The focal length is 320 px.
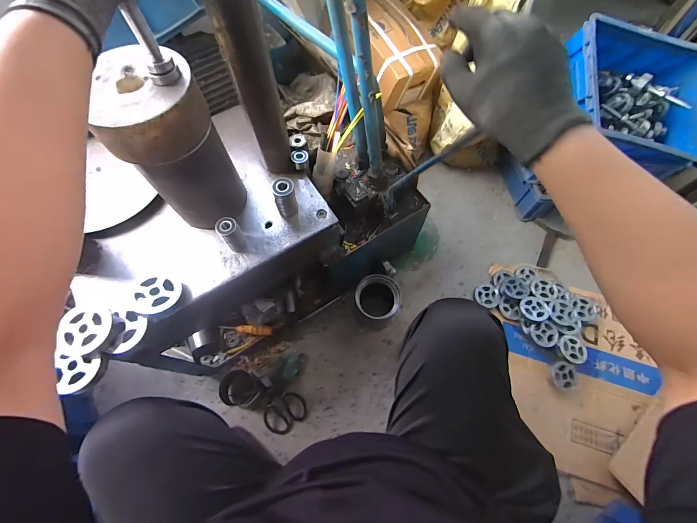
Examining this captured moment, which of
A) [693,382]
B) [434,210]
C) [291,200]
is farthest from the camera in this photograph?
[434,210]

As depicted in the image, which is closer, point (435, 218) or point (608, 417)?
point (608, 417)

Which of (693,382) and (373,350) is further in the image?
(373,350)

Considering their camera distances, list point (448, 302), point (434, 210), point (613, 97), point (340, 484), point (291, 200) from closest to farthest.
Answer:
point (340, 484) < point (448, 302) < point (291, 200) < point (613, 97) < point (434, 210)

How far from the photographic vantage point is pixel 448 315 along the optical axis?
479 mm

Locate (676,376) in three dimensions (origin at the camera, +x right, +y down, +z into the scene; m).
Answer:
(0.287, 0.100, 0.279)

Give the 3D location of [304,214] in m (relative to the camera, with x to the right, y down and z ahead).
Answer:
(-0.084, -0.092, 0.630)

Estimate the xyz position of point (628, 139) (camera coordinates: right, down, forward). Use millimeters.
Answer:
(730, -319, 821)

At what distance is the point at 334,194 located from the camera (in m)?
0.78

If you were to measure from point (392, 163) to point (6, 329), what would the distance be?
72.4 centimetres

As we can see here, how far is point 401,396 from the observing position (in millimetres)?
526

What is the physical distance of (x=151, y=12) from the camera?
1.957ft

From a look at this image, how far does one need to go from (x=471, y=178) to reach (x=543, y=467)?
958 millimetres

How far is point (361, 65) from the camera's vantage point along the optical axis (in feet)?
1.68

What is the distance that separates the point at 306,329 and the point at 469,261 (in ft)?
1.94

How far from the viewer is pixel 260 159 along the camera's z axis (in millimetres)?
678

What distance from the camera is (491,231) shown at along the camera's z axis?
1135mm

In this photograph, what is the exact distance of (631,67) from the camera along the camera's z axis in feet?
2.78

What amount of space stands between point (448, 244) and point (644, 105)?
0.64m

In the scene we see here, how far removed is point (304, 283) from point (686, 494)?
2.738ft

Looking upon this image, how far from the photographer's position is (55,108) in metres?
0.23

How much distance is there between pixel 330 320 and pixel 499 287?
21.20 inches

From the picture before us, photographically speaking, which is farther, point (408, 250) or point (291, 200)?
point (408, 250)
